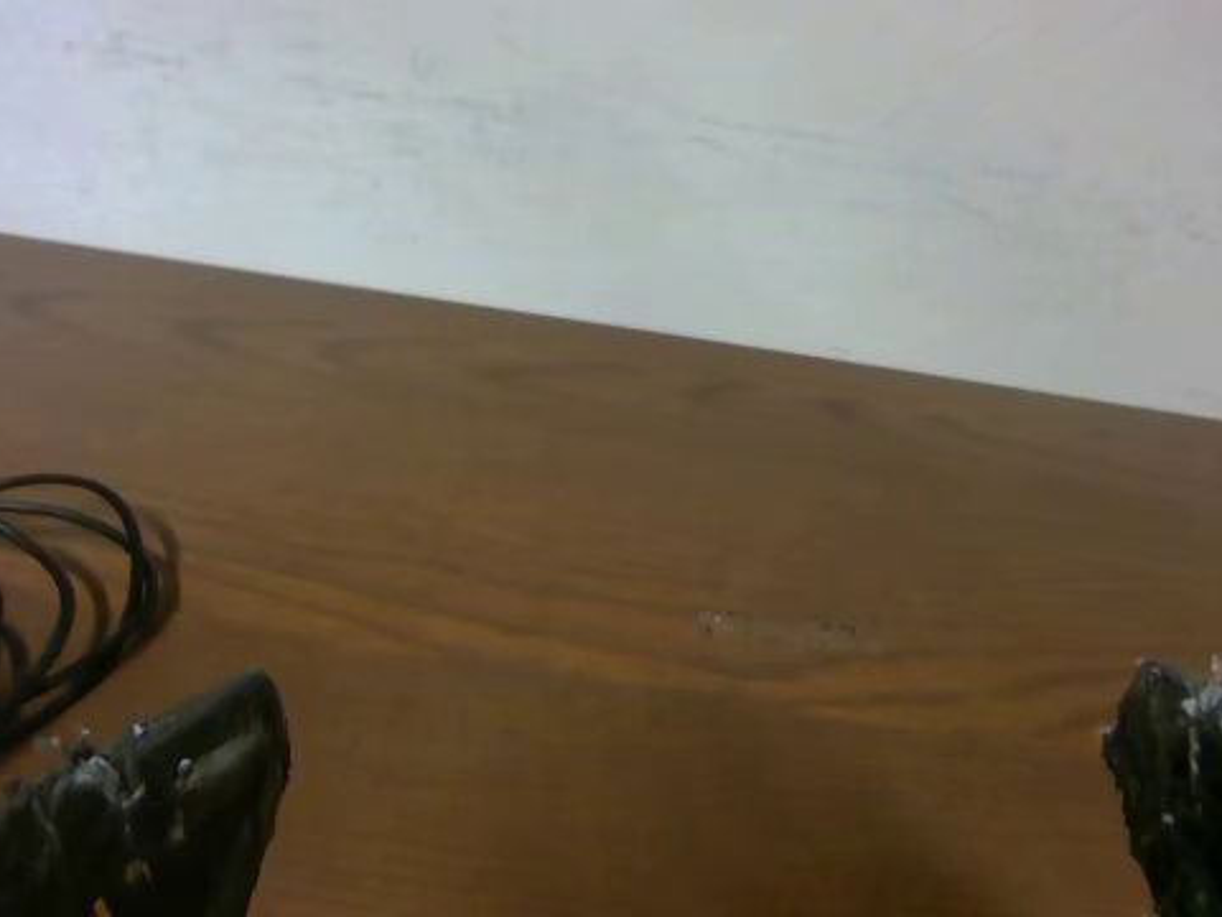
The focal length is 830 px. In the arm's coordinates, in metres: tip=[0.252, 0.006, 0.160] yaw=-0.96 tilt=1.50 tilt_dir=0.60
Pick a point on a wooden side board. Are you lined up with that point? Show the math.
Wooden side board: at (696, 610)
Spot straight below the gripper: below the picture
Offset right in the picture ≈ 0.021 m
Offset up in the picture ≈ 0.223 m
Picture right, in the arm's axes = (cos(yaw), sin(yaw)) = (cos(-0.96), sin(-0.96)) = (0.574, -0.819)
Picture up, in the arm's axes = (-sin(yaw), cos(yaw)) = (0.819, 0.574)
Move = offset right × picture right + offset up × picture up = 0.021 × (0.574, -0.819) + 0.223 × (0.819, 0.574) = (0.195, 0.111) m
New position = tip + move = (0.252, 0.006) + (0.195, 0.111) = (0.447, 0.117) m
Distance to move = √(0.195² + 0.111²) = 0.224 m
Lined up (within 0.02 m)? 0.224 ≥ 0.02, so no
